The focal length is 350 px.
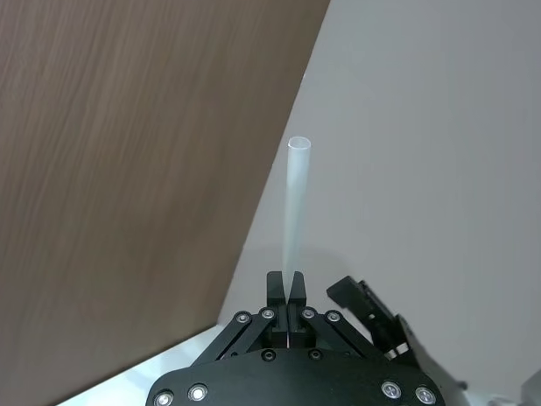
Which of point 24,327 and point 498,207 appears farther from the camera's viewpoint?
point 498,207

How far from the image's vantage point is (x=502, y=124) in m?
0.55

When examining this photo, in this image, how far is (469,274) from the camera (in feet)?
1.92

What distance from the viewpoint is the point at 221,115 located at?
1.730 ft

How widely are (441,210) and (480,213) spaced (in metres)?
0.06

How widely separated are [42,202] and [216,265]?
40.8 cm

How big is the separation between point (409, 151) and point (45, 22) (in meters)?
0.55

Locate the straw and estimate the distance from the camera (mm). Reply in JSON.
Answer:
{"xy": [296, 206], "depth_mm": 143}

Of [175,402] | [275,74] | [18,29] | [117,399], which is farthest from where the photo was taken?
[275,74]

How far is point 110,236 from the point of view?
420 millimetres

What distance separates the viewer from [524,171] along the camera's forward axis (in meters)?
0.54

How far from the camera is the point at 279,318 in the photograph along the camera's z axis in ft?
0.49

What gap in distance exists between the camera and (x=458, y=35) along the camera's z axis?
57.2 cm

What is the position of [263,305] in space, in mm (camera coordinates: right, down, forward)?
(-16, 228, 760)

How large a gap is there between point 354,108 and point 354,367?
60.6 centimetres

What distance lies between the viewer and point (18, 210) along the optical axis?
311 mm

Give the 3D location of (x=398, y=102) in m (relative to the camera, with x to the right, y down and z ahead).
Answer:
(0.232, -0.181, 0.621)

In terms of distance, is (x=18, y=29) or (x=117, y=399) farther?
(x=117, y=399)
